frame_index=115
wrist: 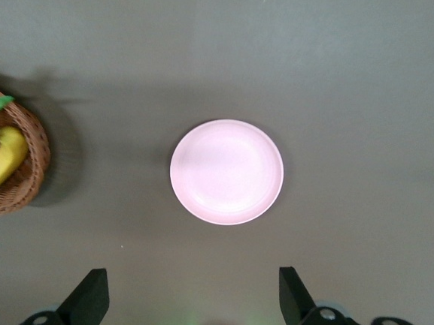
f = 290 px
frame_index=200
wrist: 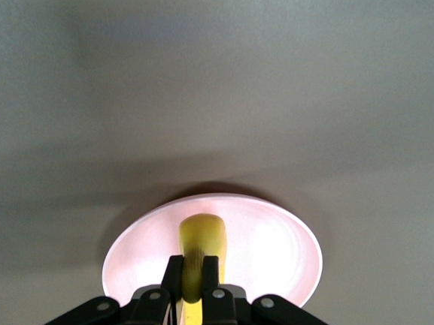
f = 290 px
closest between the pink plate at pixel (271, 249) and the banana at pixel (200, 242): the banana
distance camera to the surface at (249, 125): 21 centimeters
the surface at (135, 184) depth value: 23 centimeters
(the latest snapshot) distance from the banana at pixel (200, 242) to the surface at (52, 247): 16 centimeters
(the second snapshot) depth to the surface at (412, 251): 30 centimeters
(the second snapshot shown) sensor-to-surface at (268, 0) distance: 18 centimeters
